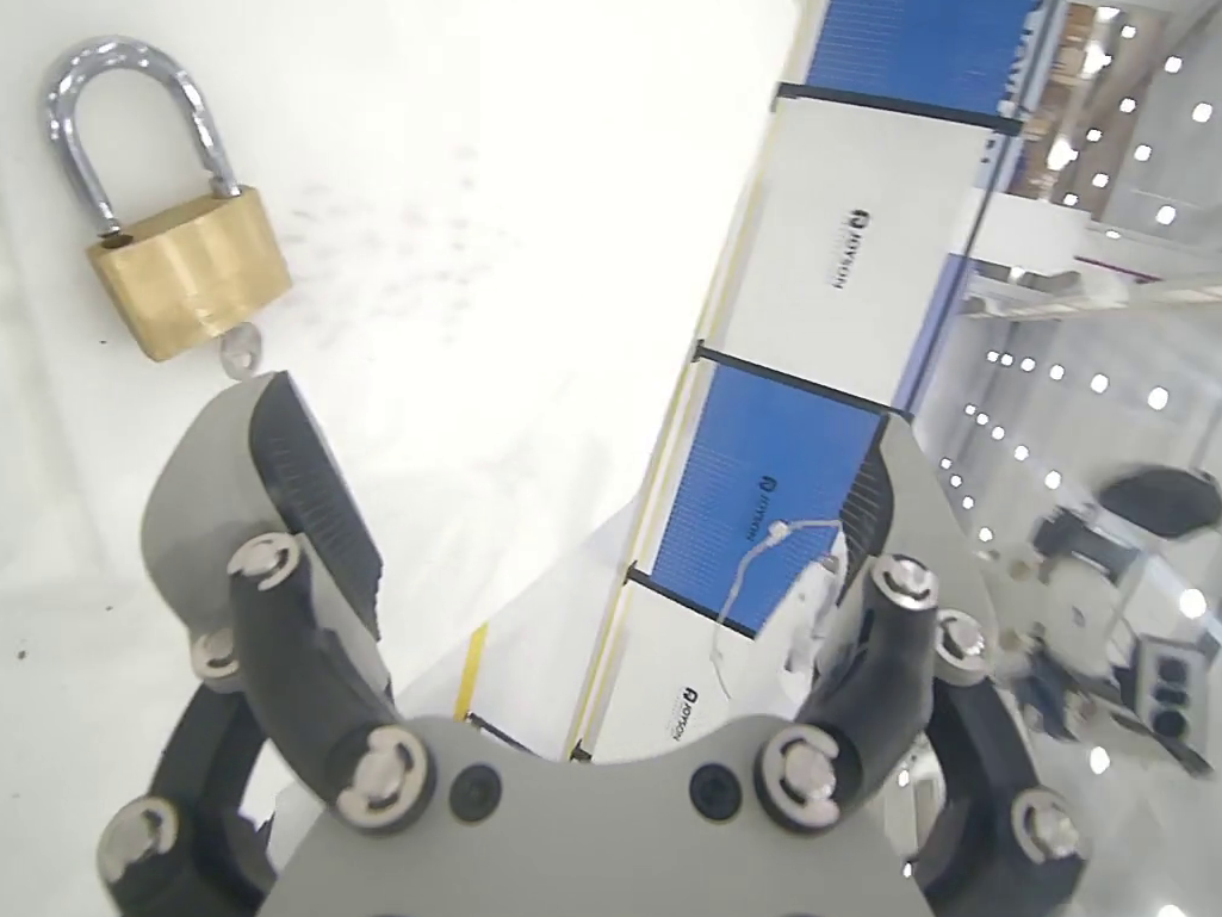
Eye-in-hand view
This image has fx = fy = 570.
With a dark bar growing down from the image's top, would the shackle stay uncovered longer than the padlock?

No

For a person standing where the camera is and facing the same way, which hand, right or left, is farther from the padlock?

Right

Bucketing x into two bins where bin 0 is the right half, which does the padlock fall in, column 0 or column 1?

Column 1

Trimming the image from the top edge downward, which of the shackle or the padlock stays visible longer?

The padlock

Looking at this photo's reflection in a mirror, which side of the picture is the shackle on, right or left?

Right

